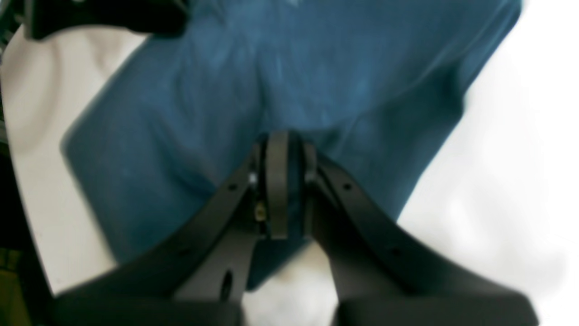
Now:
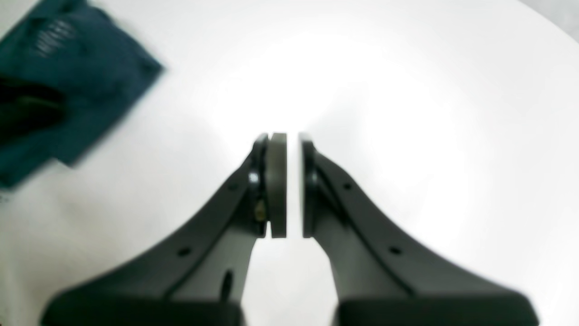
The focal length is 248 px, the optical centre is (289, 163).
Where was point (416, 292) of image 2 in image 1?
on the gripper
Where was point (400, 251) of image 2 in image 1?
on the gripper
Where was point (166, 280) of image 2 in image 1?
on the gripper
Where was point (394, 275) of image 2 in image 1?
on the gripper
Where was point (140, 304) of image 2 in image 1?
on the gripper
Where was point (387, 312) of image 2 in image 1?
on the gripper
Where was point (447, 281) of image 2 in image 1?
on the gripper
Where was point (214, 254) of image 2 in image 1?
on the gripper
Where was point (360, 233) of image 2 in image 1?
on the gripper
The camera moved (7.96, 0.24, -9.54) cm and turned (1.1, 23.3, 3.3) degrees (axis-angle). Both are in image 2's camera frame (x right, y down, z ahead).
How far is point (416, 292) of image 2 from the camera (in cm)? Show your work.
Same point in image 1: it moves with the camera, so can't triangulate
Estimated depth: about 4.7 cm
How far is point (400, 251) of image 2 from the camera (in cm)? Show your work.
Same point in image 1: it moves with the camera, so can't triangulate
Estimated depth: about 5.9 cm
